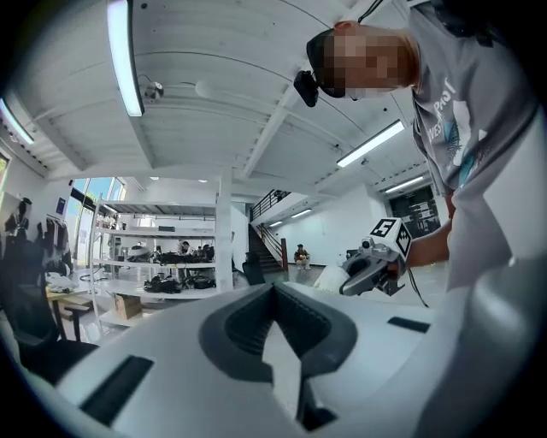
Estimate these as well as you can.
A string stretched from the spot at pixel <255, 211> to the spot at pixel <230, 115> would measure 3.67 m.
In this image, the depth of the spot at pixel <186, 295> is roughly 1.52 m.
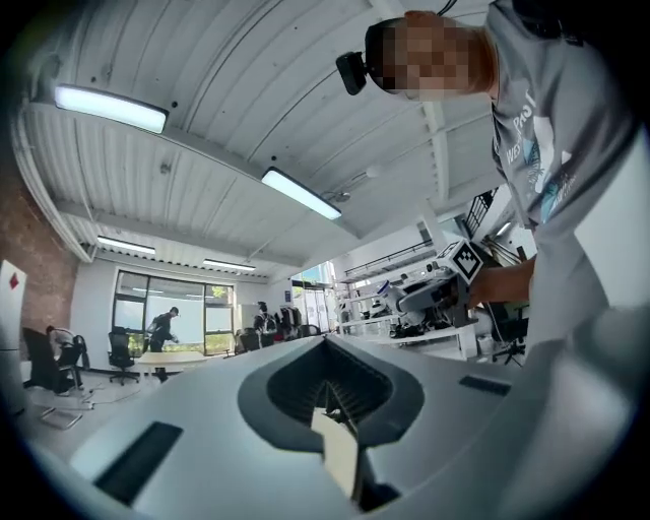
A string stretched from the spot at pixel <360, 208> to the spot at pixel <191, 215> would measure 3.31 m.
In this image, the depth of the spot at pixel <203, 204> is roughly 2.01 m.
